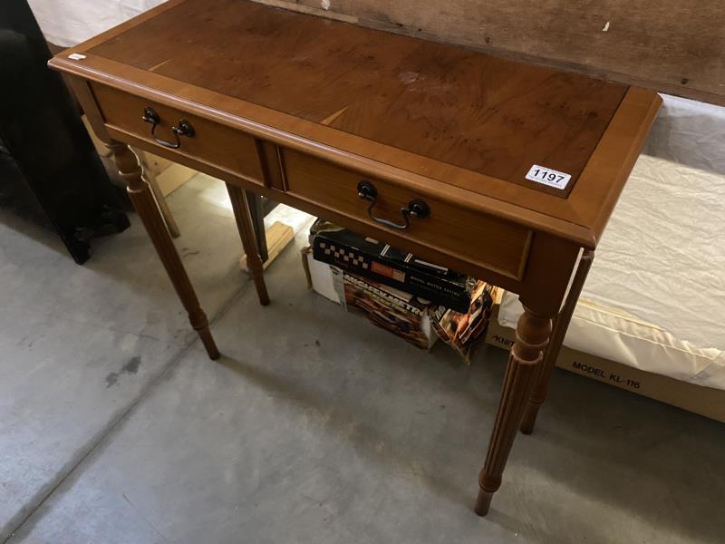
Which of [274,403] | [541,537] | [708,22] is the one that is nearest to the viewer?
[708,22]

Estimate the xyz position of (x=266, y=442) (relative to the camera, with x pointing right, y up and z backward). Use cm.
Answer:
(-24, -42, -136)

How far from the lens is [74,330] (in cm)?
163

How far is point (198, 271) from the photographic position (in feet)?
5.82

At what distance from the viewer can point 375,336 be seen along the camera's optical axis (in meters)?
1.57

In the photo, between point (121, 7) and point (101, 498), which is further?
point (121, 7)

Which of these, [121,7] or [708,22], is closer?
[708,22]

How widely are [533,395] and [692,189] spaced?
0.65 metres

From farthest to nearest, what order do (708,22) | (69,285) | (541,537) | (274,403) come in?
(69,285), (274,403), (541,537), (708,22)

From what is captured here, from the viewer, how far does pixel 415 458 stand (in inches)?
51.9

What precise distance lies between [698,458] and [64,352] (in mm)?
1680

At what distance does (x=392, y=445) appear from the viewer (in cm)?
134

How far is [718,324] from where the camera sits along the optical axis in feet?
3.83

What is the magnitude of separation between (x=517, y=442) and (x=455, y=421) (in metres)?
0.16

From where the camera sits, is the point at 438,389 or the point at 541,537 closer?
the point at 541,537

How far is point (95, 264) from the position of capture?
1826mm

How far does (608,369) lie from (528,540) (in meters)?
0.45

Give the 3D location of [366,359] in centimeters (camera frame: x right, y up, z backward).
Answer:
(1, -24, -152)

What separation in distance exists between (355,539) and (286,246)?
958mm

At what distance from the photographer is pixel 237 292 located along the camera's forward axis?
1708 mm

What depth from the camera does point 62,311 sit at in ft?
5.54

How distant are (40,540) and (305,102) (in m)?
1.13

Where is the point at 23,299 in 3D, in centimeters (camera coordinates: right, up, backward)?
(-107, -9, -173)
